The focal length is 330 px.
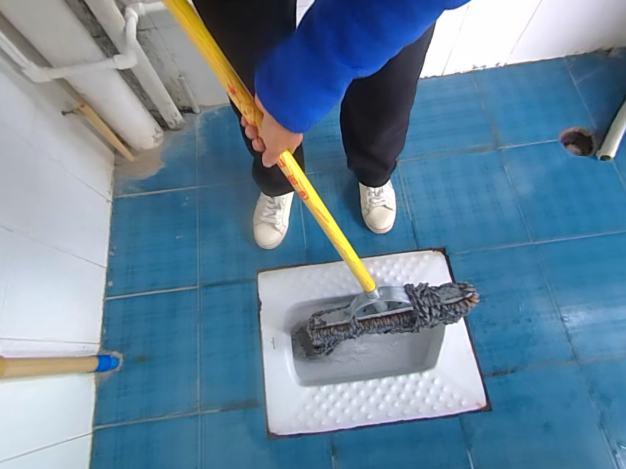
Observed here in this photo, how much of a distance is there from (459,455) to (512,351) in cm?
28.5

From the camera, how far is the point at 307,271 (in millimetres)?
915

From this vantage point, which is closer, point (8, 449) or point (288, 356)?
point (8, 449)

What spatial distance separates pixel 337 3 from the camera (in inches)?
12.66

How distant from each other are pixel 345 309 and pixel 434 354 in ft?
0.99

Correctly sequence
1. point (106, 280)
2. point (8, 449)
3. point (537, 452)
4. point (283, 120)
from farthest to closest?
1. point (106, 280)
2. point (537, 452)
3. point (8, 449)
4. point (283, 120)

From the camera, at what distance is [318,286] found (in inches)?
35.27

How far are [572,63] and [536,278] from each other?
73.7 centimetres

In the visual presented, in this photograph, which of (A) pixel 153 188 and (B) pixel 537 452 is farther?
(A) pixel 153 188

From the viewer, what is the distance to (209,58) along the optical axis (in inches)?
15.88

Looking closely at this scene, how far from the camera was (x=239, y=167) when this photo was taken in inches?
39.41

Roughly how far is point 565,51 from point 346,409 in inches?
50.51

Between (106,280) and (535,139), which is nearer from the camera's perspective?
(106,280)

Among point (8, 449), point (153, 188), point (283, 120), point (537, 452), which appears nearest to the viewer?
point (283, 120)

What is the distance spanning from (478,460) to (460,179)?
713 mm

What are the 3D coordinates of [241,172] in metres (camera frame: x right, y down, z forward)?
(-0.213, -0.185, 0.995)

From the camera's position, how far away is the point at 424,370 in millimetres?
833

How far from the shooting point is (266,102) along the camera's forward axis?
38.4 centimetres

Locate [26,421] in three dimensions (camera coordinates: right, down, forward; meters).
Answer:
(-0.542, 0.353, 0.628)

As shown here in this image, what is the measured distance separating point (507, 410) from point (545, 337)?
0.732ft

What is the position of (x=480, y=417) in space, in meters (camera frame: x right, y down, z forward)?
(0.392, 0.429, 0.780)

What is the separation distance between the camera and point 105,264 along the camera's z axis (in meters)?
0.93

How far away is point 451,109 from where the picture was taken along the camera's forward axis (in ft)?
3.56
